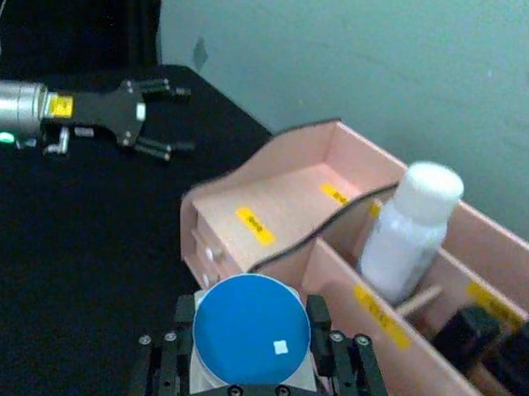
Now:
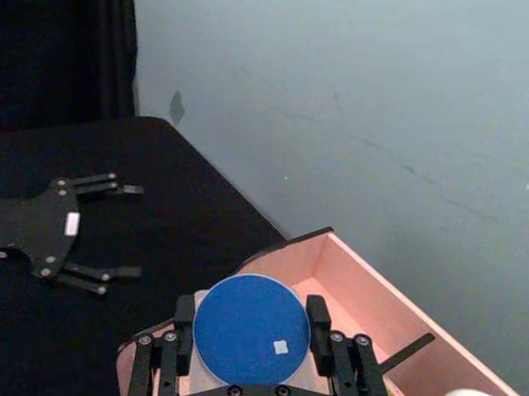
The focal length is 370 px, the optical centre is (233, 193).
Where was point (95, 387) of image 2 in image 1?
[156, 247]
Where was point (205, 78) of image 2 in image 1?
[226, 21]
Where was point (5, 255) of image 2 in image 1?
[93, 133]
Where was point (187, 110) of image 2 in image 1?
[210, 54]
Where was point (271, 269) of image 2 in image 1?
[292, 148]
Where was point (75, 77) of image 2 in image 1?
[104, 30]
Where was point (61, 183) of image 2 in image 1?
[128, 83]
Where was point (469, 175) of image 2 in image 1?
[447, 71]
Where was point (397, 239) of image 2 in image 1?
[393, 136]
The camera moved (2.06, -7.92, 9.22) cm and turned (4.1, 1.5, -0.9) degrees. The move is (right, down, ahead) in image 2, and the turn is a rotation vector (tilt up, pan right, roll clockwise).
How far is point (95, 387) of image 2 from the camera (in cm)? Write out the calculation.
In image 1: (156, 247)
Lens distortion: small
With the camera's turn undone = (156, 247) rotated by (-4.1, -1.5, 0.9) degrees = (144, 273)
Parallax in y = 273 - 387 = -114 px
Pixels from centre = 273 - 193 = 80 px
Depth = (focal length * move down - pixels from centre * move ahead) / parallax = (370 * (-7.92) - 80 * 9.22) / (-114) = (-2930.4 - 737.6) / (-114) = -3668 / (-114) = 32.2 cm
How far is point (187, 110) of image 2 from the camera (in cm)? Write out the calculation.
In image 1: (210, 54)
Lens distortion: small
With the camera's turn undone = (210, 54) rotated by (-4.1, -1.5, 0.9) degrees = (203, 83)
Parallax in y = 83 - 110 = -27 px
Pixels from centre = 83 - 193 = -110 px
Depth = (focal length * move down - pixels from centre * move ahead) / parallax = (370 * (-7.92) - (-110) * 9.22) / (-27) = (-2930.4 - (-1014.2)) / (-27) = -1916.2 / (-27) = 71.0 cm
